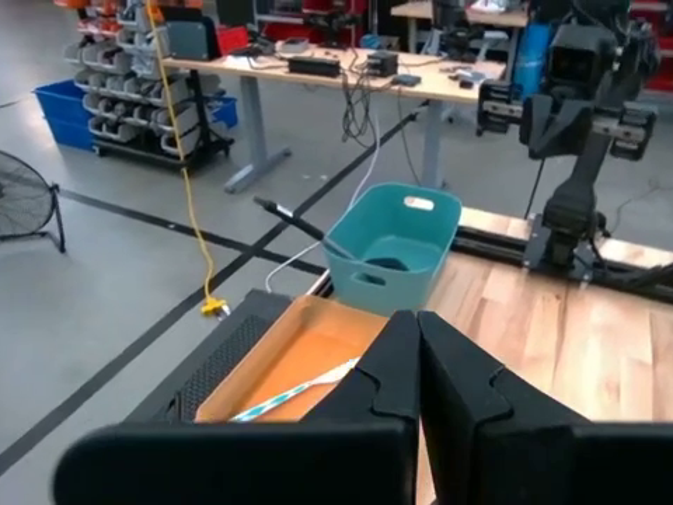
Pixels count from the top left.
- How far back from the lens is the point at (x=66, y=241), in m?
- 2.56m
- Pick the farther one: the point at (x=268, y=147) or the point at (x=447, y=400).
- the point at (x=268, y=147)
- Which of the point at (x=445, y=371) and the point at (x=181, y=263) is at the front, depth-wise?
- the point at (x=445, y=371)
